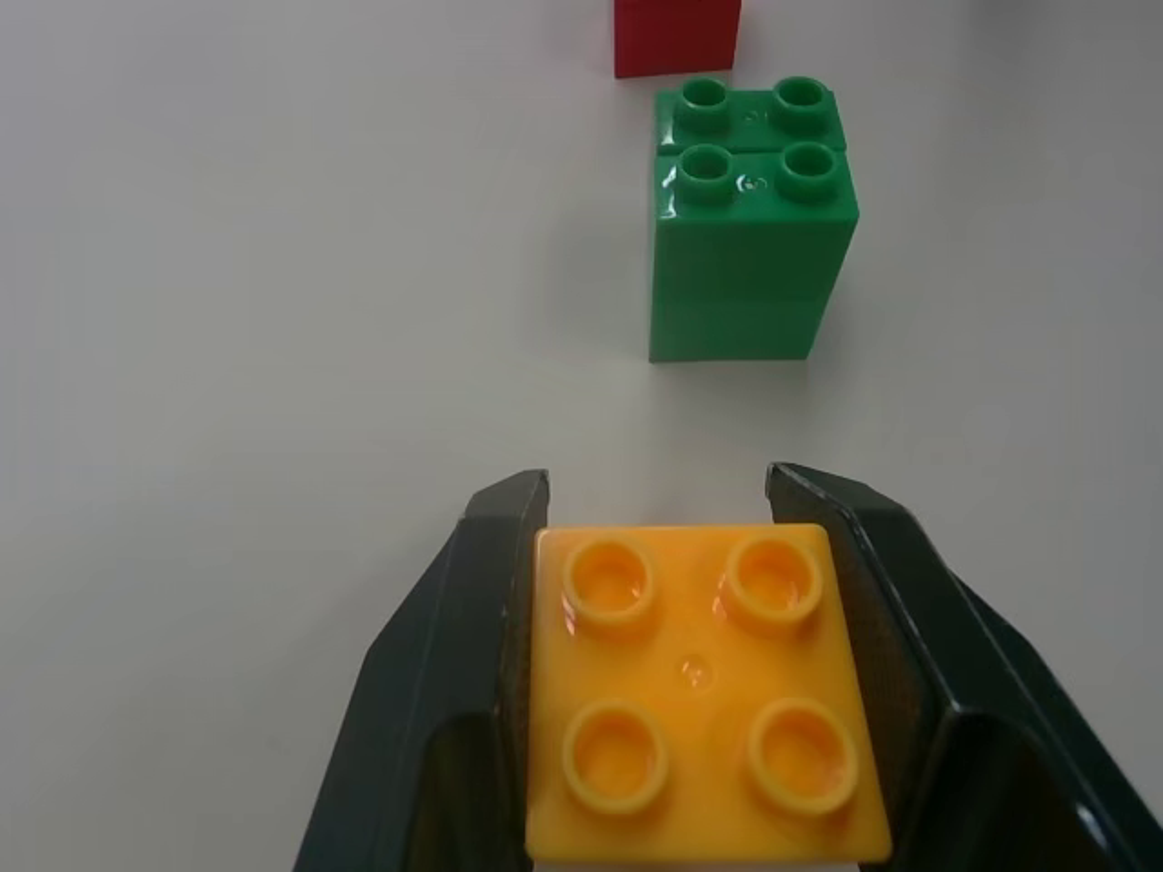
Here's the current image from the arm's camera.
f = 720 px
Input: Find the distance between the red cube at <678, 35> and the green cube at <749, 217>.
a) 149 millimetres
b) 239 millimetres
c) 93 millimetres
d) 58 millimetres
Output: c
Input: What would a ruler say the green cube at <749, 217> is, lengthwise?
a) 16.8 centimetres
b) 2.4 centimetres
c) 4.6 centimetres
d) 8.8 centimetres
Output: c
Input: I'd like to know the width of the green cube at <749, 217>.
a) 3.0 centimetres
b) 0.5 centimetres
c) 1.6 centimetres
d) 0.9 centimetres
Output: a
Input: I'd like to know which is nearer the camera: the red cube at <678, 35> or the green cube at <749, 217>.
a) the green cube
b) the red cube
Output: a
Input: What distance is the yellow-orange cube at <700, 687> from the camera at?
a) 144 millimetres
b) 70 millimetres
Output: b
